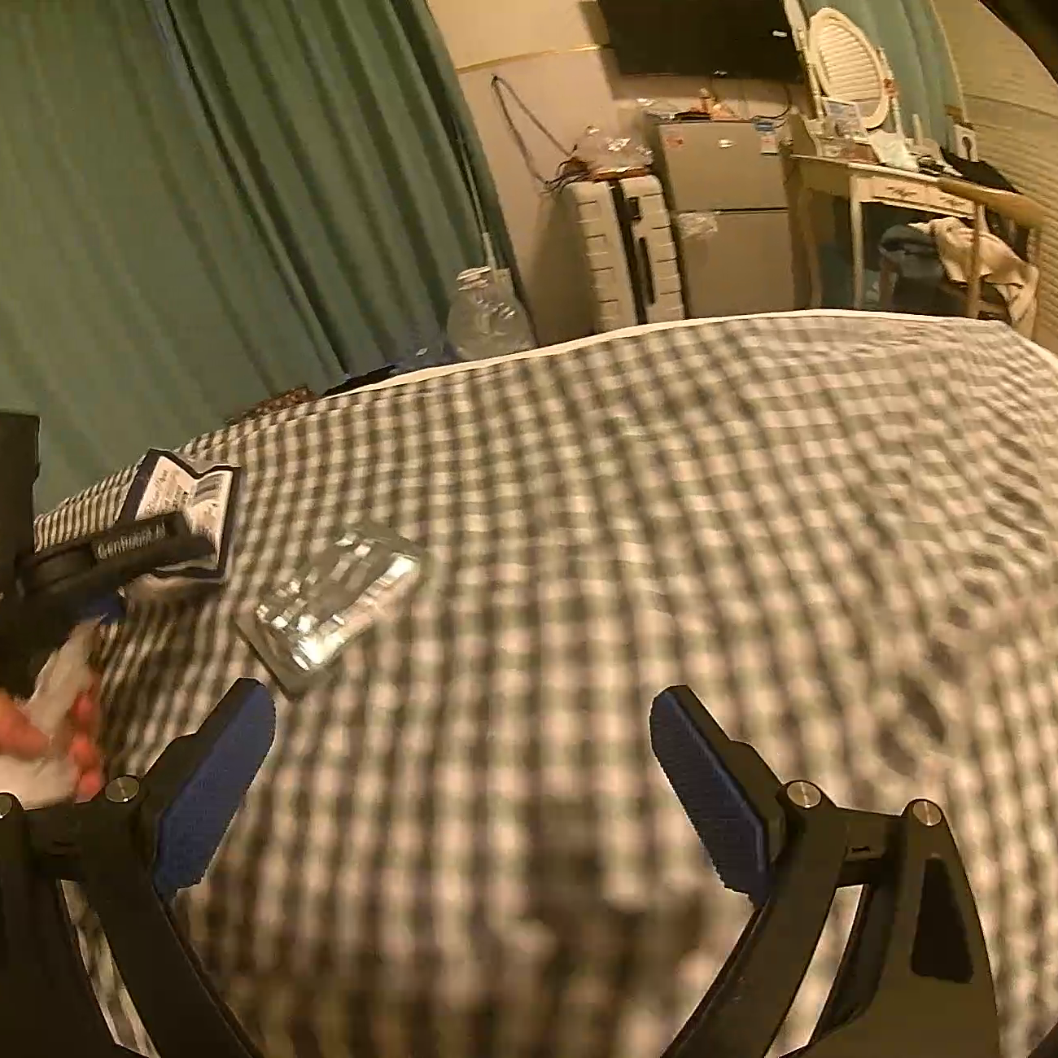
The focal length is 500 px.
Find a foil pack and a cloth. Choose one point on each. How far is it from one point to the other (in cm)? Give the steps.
Foil pack: at (334, 603), depth: about 24.0 cm
Cloth: at (708, 489), depth: about 21.9 cm
Offset across the image: about 18.8 cm
Depth offset = 24.0 - 21.9 = 2.1 cm
Distance = sqrt(offset across the image^2 + depth offset^2) = sqrt(18.8^2 + 2.1^2) = 18.9 cm
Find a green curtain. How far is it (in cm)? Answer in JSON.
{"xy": [139, 204], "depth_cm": 98.3}
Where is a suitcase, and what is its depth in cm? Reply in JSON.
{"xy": [618, 253], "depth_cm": 121.8}
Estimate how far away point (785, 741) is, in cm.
13.8
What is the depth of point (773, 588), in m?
0.18
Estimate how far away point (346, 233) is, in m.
1.63
